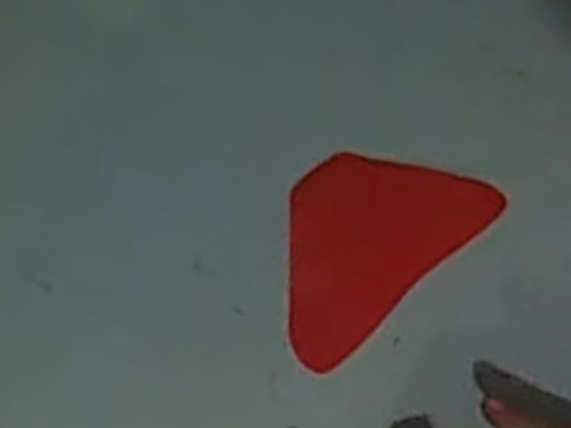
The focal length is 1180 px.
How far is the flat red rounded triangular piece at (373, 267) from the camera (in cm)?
63.7
